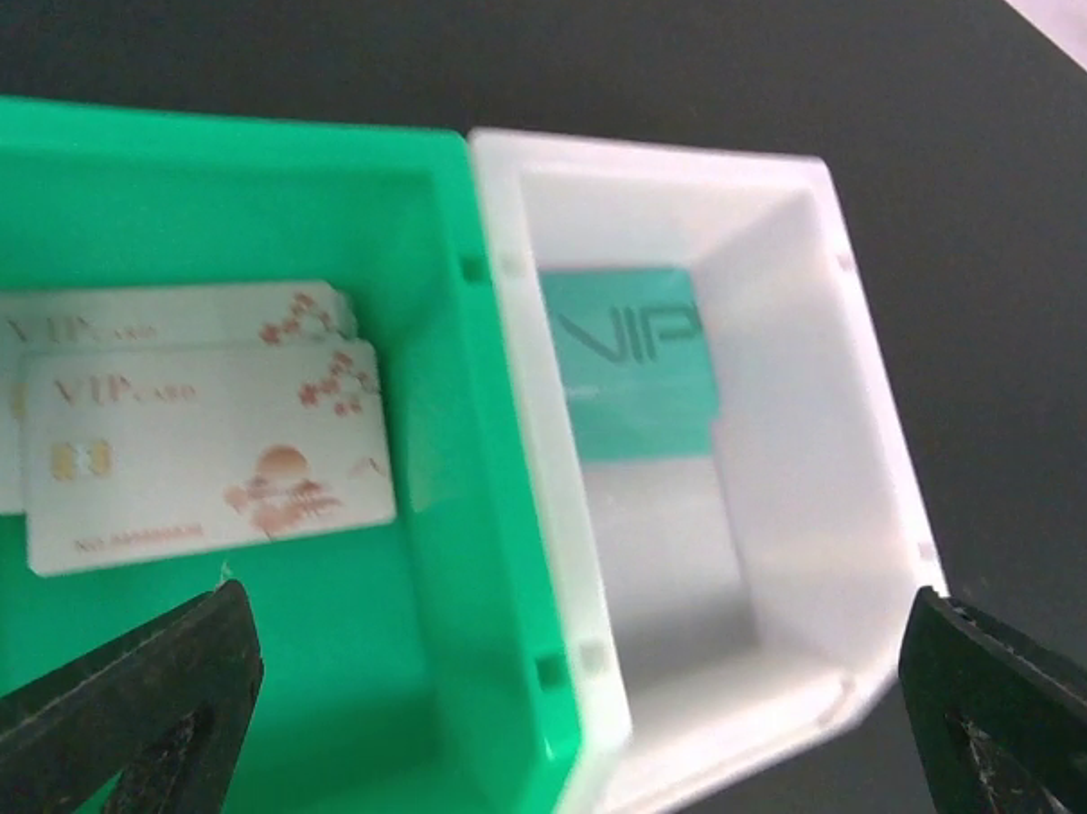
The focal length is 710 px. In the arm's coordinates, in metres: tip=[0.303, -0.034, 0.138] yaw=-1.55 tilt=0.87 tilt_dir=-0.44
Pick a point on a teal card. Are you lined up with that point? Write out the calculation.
Teal card: pixel (629, 336)
Where the gripper would land if lowered straight down: (384, 619)
Offset right in the image ~ 0.073 m
Offset up in the image ~ 0.095 m
Image right, in the arm's axes = (cos(yaw), sin(yaw)) = (cos(-1.55), sin(-1.55)) = (0.021, -1.000)
Image up, in the arm's axes = (-sin(yaw), cos(yaw)) = (1.000, 0.021)
Move = offset right * image right + offset up * image up = 0.073 * (0.021, -1.000) + 0.095 * (1.000, 0.021) = (0.097, -0.071) m
New position = tip + move = (0.303, -0.034) + (0.097, -0.071) = (0.400, -0.105) m
Length of the move = sqrt(0.097**2 + (-0.071)**2) = 0.120 m
Lined up (within 0.02 m)? 0.120 >= 0.02, so no
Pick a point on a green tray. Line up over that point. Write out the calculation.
Green tray: pixel (417, 696)
Where the gripper would land if lowered straight down: (384, 619)
Offset right in the image ~ 0.012 m
Offset up in the image ~ -0.021 m
Image right, in the arm's axes = (cos(yaw), sin(yaw)) = (cos(-1.55), sin(-1.55)) = (0.021, -1.000)
Image up, in the arm's axes = (-sin(yaw), cos(yaw)) = (1.000, 0.021)
Move = offset right * image right + offset up * image up = 0.012 * (0.021, -1.000) + (-0.021) * (1.000, 0.021) = (-0.021, -0.012) m
New position = tip + move = (0.303, -0.034) + (-0.021, -0.012) = (0.282, -0.046) m
Length of the move = sqrt((-0.021)**2 + (-0.012)**2) = 0.024 m
Lined up already (within 0.02 m)? 0.024 >= 0.02, so no
